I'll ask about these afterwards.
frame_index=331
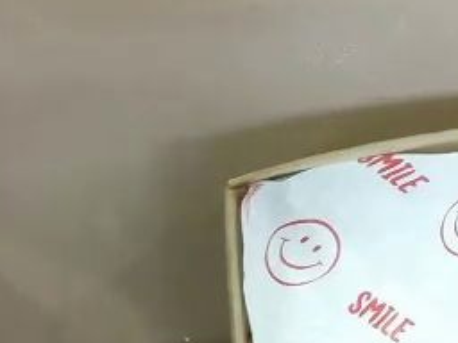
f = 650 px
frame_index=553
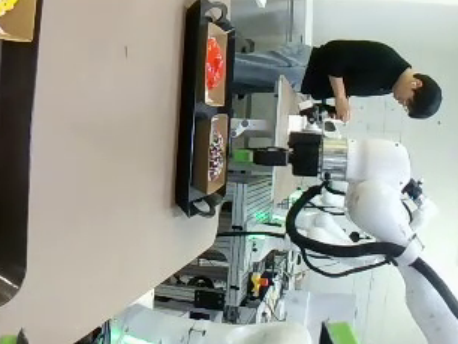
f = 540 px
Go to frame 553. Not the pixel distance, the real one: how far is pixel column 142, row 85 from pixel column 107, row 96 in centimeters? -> About 11.5cm, straight-line.
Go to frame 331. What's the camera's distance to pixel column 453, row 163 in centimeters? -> Around 15.3cm.
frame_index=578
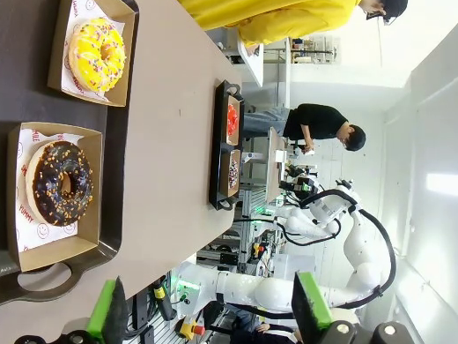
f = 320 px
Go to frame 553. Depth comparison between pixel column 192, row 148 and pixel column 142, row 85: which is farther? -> Pixel column 192, row 148 lies farther out.
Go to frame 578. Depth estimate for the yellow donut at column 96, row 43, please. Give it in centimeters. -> Approximately 33.2cm.
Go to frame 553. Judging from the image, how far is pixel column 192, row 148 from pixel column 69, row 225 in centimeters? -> Roughly 38.0cm.
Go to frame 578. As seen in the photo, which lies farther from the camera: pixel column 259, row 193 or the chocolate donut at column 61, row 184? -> Pixel column 259, row 193, by depth.
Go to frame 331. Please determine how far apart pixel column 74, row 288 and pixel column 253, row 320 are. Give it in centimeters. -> It's about 4.5cm.
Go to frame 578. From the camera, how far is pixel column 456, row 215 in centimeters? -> About 237.1cm.
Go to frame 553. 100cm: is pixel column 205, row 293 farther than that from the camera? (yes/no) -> yes
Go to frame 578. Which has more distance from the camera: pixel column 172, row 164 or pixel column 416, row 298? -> It's pixel column 416, row 298.
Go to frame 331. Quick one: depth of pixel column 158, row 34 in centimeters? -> I'd estimate 14.2cm.
